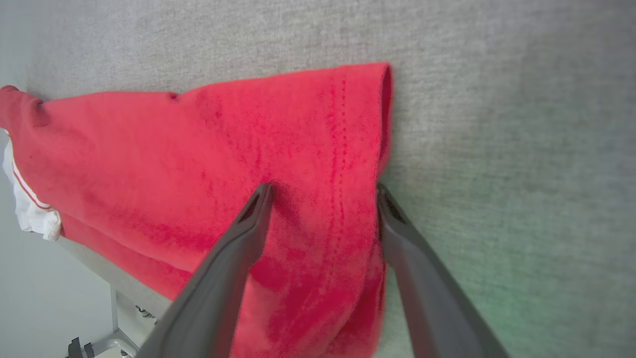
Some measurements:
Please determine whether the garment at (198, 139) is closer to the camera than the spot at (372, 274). no
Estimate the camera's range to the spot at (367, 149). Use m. It's roughly 0.087 metres from the lens.
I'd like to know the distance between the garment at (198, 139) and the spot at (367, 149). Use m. Just about 0.090 metres.
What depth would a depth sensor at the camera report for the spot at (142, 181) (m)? Depth: 0.161 metres.
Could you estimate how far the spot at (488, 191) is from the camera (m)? Around 0.077 metres.
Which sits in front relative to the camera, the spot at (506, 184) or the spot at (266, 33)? The spot at (506, 184) is in front.
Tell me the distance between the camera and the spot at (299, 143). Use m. 0.100 metres or so.
